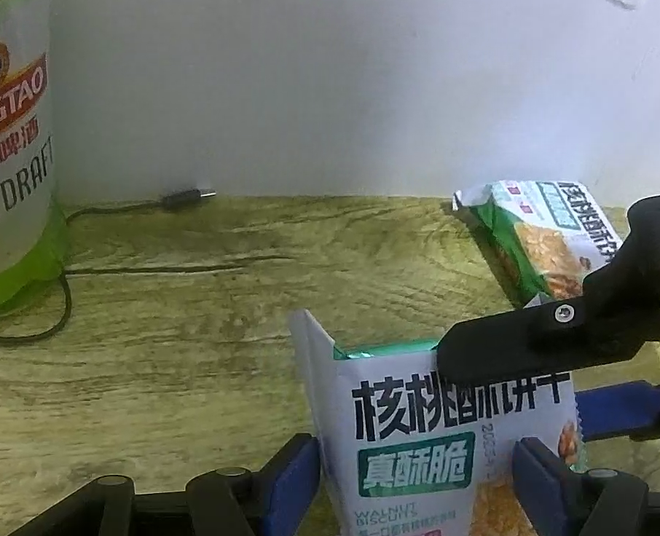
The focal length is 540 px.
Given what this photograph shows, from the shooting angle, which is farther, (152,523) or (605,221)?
(605,221)

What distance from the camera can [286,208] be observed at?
0.277m

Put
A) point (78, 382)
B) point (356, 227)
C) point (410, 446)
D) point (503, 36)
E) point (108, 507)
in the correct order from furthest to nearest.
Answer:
point (356, 227) → point (503, 36) → point (78, 382) → point (410, 446) → point (108, 507)

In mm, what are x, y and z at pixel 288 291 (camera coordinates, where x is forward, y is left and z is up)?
(245, 18, -10)

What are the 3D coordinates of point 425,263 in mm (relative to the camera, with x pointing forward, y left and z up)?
(275, -48, 2)

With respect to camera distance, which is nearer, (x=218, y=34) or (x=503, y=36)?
(x=218, y=34)

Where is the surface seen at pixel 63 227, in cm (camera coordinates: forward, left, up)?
(21.3, 11.4, 1.9)

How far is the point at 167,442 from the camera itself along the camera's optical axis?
0.188 m

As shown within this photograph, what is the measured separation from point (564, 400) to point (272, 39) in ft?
0.568

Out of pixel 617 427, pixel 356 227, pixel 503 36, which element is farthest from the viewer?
pixel 356 227

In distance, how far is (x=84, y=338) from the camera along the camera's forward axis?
0.206m

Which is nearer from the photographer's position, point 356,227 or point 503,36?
point 503,36

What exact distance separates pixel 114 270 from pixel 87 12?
0.110 meters

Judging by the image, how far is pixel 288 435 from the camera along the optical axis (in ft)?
0.659

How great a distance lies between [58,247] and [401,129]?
0.168 m

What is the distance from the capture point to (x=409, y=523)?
5.66 inches

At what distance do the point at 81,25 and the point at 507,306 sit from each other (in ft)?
0.775

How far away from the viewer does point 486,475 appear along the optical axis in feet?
0.487

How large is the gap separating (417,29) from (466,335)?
5.84 inches

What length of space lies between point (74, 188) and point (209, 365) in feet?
0.356

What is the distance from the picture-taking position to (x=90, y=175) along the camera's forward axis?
235mm

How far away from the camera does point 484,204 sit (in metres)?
0.283

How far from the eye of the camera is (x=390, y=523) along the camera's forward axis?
0.467 ft
